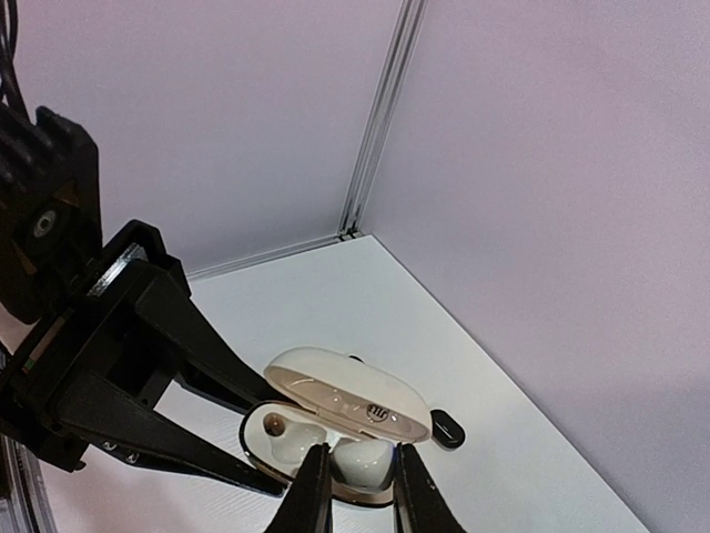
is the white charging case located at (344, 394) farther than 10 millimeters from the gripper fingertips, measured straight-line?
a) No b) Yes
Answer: b
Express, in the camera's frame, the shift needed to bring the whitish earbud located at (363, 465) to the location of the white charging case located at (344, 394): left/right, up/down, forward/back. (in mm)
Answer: Left 5 millimeters, then up 12 millimeters, then forward 22 millimeters
